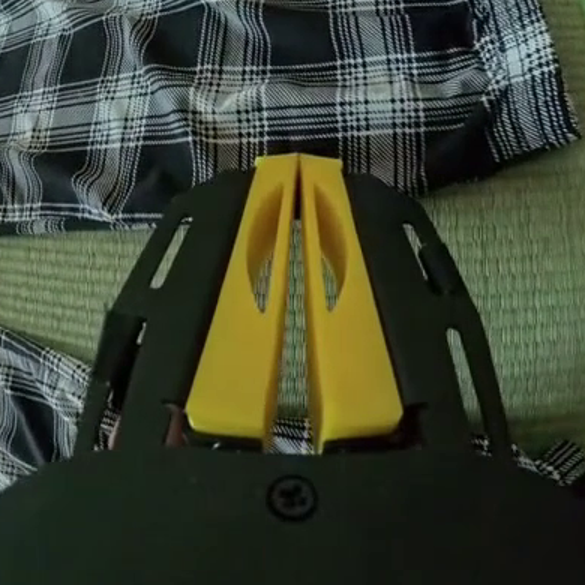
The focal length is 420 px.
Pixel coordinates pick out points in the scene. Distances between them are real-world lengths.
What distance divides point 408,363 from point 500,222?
0.416 feet

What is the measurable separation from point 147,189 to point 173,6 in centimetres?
10.6

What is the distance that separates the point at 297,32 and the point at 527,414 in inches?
8.25

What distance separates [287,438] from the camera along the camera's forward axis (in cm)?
18.5

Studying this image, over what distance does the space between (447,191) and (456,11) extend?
3.52 inches

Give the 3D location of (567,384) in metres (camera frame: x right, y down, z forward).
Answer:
(0.120, 0.048, 0.167)

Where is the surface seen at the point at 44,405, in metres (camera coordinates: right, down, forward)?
(-0.138, 0.071, 0.218)

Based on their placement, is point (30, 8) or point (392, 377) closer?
point (392, 377)

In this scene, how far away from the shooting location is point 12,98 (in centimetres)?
22.4

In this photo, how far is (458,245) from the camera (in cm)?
17.5

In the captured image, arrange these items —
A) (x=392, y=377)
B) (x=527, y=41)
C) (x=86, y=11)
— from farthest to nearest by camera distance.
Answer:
(x=86, y=11) → (x=527, y=41) → (x=392, y=377)

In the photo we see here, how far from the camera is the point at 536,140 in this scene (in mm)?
150

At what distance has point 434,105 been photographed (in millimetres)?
167

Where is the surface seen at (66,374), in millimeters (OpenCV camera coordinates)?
(-120, 49, 212)

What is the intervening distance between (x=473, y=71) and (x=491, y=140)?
0.113ft

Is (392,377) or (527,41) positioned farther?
(527,41)

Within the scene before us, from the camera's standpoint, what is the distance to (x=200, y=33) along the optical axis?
18.8 centimetres

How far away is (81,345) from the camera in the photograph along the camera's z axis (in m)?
0.215

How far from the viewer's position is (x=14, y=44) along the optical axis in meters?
0.225

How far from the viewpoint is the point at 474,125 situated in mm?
160

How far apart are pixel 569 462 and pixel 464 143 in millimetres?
144

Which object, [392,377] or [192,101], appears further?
[192,101]

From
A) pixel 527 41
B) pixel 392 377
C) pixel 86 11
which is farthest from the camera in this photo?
pixel 86 11
